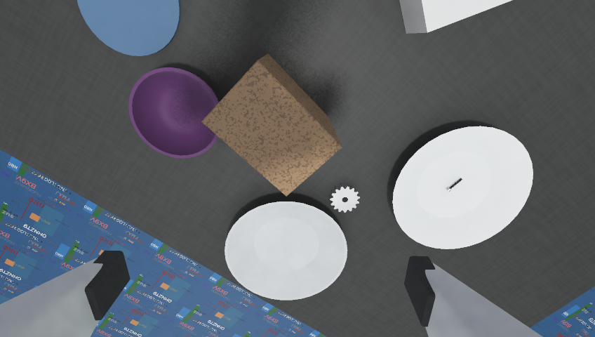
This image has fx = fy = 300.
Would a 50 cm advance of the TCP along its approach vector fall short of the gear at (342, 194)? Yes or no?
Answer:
no
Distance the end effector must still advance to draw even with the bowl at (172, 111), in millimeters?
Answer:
221 mm
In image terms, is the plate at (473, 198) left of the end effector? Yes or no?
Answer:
no
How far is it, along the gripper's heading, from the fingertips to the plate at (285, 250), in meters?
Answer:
0.223 m
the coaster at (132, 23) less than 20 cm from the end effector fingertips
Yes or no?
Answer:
no
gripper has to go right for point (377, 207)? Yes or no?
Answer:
yes
